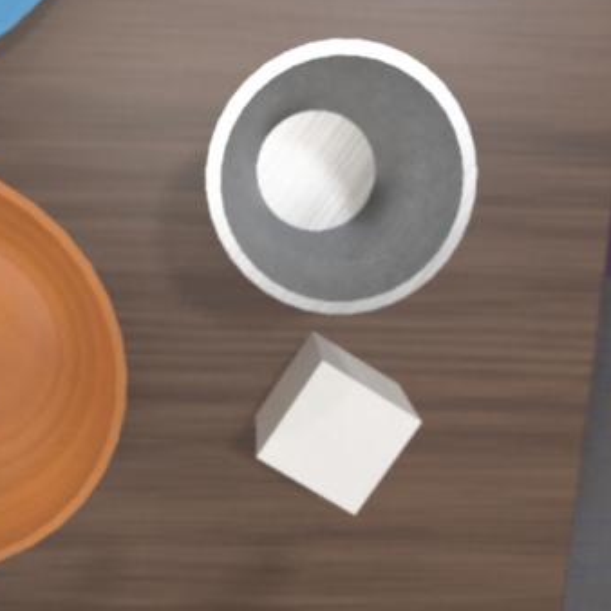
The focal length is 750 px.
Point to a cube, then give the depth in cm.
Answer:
(333, 423), 23.7 cm

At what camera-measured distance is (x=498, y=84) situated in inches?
10.06

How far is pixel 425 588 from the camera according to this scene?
29.5cm

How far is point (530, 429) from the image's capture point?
28.3 cm

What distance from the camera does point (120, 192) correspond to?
254 mm

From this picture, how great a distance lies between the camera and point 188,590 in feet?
0.944

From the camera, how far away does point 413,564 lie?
0.292 meters

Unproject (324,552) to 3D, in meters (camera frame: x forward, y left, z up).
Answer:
(0.288, -0.007, -0.095)

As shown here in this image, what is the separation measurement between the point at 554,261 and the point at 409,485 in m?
0.099

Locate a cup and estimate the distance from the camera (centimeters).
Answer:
(340,176), 25.4 centimeters

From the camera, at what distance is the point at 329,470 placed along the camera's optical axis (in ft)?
0.788

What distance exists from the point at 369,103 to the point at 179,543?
17.6cm

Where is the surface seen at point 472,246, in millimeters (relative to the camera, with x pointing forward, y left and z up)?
(267, -59, 21)

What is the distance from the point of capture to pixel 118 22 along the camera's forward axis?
243 mm
